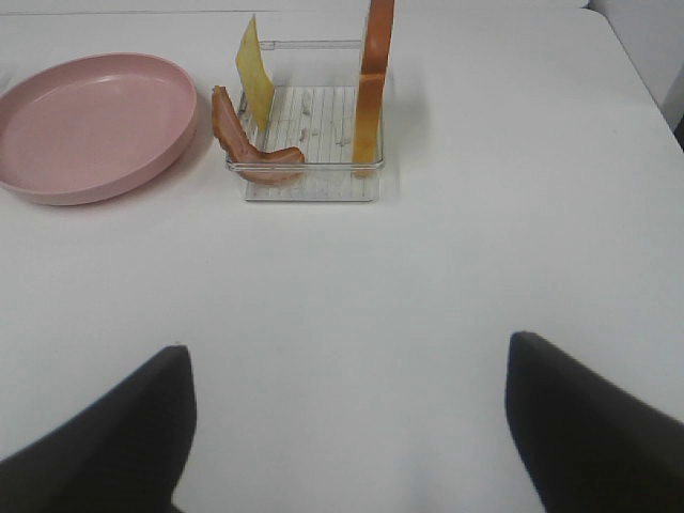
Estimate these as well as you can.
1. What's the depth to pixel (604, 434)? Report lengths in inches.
I'd estimate 3.2 inches.
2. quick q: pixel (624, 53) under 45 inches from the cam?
yep
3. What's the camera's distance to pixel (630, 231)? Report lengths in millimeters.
About 446 millimeters.
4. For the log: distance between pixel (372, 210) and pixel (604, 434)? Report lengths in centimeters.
39.3 centimeters
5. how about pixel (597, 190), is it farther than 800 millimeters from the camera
nope
